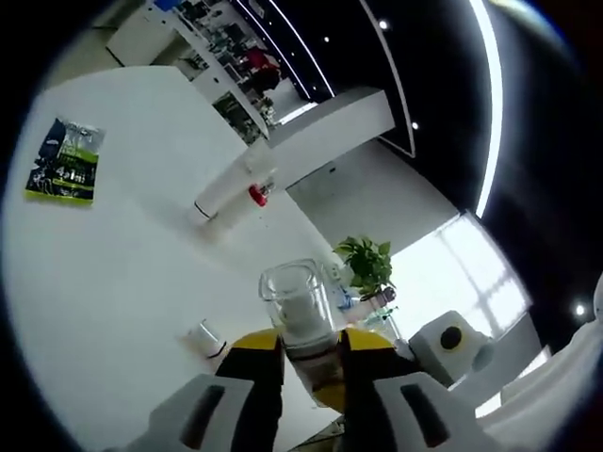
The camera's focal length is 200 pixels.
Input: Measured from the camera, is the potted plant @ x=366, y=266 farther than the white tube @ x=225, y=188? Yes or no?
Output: yes
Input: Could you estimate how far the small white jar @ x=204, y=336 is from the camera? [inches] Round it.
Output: 8 in
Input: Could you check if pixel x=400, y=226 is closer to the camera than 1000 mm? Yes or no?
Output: no
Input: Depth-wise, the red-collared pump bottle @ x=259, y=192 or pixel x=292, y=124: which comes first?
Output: the red-collared pump bottle @ x=259, y=192
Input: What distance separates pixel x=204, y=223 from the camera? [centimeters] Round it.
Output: 32 cm
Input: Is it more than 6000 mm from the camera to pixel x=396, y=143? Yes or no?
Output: no
